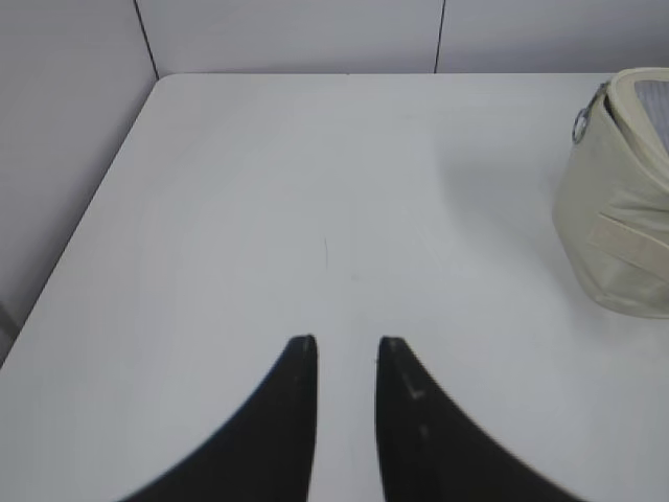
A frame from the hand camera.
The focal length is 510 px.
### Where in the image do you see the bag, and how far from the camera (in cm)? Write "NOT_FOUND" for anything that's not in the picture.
(616, 209), 38.0 cm

